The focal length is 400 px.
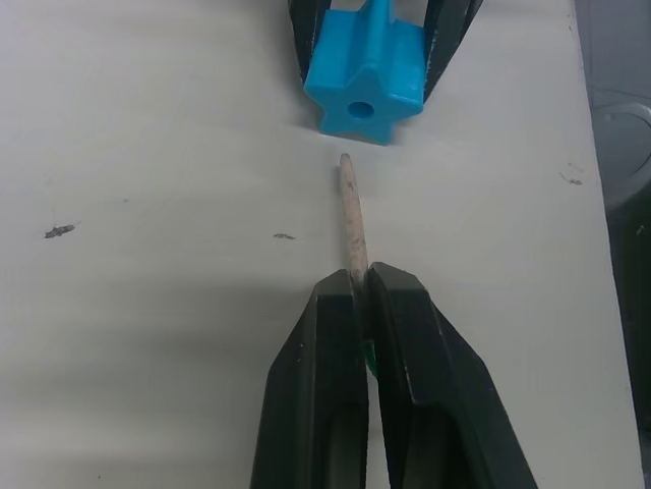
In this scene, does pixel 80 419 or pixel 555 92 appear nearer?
pixel 80 419

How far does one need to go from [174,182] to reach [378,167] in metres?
0.061

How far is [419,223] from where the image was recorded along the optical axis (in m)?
0.117

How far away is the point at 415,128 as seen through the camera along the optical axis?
0.127 metres

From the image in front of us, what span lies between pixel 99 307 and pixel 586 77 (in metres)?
0.212

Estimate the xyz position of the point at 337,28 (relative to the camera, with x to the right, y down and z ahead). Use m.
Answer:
(0.003, -0.061, 0.113)

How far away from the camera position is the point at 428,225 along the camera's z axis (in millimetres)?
117

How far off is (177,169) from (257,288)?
0.043m

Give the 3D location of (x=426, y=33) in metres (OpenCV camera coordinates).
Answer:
(0.029, -0.060, 0.112)

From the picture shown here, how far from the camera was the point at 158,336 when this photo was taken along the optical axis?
100 millimetres

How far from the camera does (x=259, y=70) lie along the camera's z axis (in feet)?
0.422

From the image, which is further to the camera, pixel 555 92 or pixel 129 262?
pixel 555 92

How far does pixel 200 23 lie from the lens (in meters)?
0.133

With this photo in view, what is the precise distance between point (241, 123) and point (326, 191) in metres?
0.034

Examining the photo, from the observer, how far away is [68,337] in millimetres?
99

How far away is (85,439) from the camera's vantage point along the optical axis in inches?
3.62

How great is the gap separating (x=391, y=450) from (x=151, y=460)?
0.189ft

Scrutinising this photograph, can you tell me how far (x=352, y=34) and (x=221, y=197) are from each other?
59 millimetres

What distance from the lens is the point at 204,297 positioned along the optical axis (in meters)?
0.105

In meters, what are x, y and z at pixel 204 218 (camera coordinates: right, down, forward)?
(-0.034, -0.007, 0.112)
